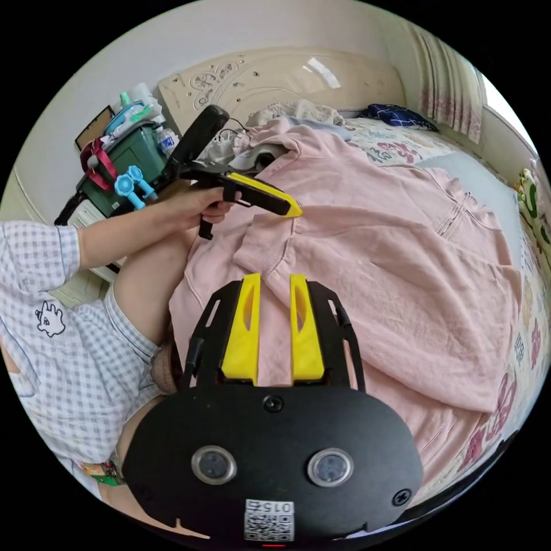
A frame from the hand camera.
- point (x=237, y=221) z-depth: 0.396 m
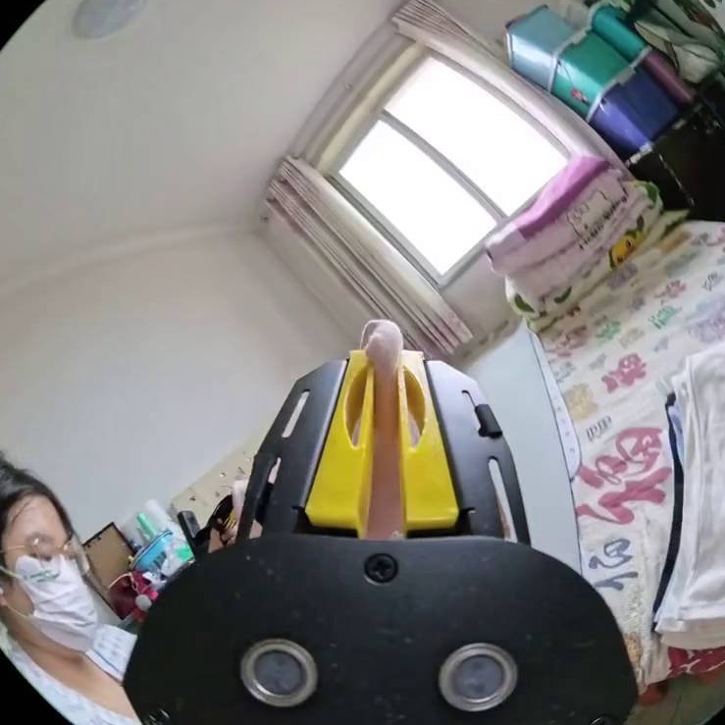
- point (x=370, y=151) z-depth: 2.968 m
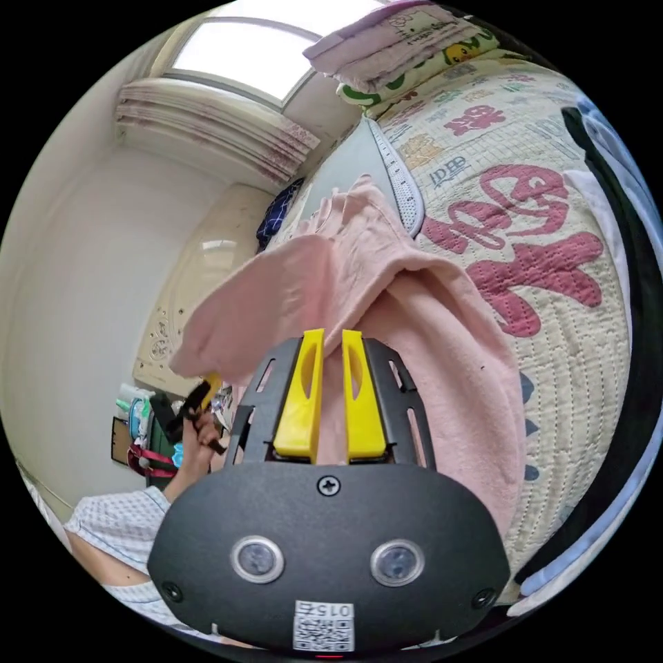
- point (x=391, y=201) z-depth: 0.395 m
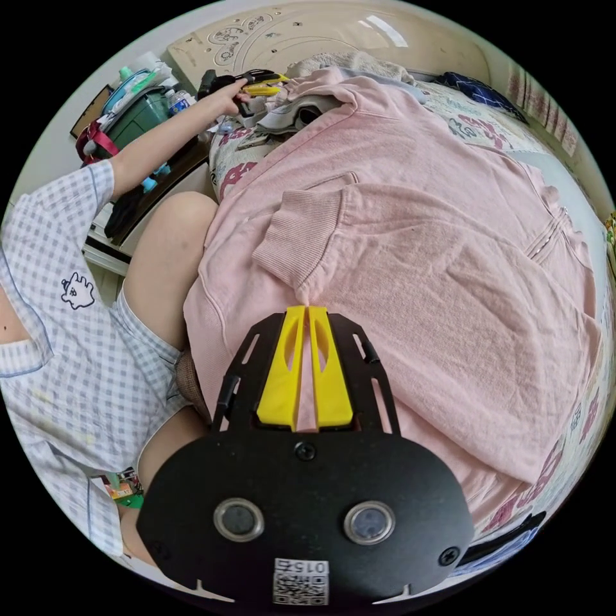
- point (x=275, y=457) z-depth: 0.043 m
